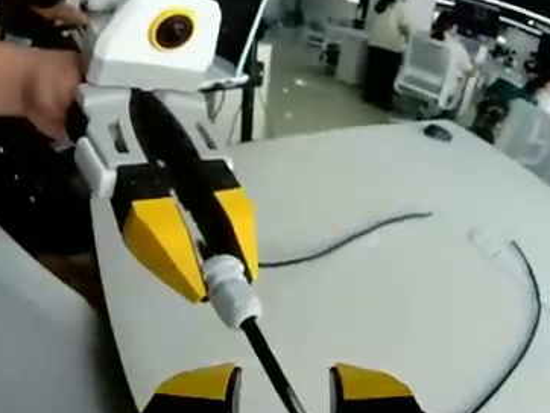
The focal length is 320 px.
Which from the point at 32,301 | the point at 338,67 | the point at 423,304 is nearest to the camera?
the point at 32,301

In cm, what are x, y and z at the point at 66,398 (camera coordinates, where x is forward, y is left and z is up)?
(22.3, 20.4, -18.7)

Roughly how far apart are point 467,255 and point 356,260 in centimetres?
21.5

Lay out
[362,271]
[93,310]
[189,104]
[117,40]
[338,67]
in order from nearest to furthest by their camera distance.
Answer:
[117,40], [189,104], [93,310], [362,271], [338,67]

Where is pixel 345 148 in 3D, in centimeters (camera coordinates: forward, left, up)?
(74.8, -16.8, 14.0)

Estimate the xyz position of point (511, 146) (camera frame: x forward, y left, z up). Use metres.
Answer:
(0.897, -0.830, 0.215)

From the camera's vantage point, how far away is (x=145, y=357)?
296 mm

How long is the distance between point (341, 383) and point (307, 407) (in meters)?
0.23

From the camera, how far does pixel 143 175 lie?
0.14 meters

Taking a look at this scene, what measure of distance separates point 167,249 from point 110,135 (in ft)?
0.22

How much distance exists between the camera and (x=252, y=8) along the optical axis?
0.56 m

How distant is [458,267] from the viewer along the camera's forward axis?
45.3 cm

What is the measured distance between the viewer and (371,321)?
14.42 inches

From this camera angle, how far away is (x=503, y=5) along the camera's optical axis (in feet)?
11.42

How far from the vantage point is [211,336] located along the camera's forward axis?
331 mm

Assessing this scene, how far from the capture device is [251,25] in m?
0.56

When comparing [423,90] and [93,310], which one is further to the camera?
[423,90]

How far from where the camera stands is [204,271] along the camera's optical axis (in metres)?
0.13

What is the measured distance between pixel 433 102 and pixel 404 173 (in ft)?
6.91

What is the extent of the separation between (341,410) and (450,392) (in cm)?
31.6

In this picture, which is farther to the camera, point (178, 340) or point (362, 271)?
point (362, 271)

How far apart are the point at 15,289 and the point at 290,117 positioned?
269.3 cm

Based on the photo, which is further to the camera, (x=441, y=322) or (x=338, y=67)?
(x=338, y=67)
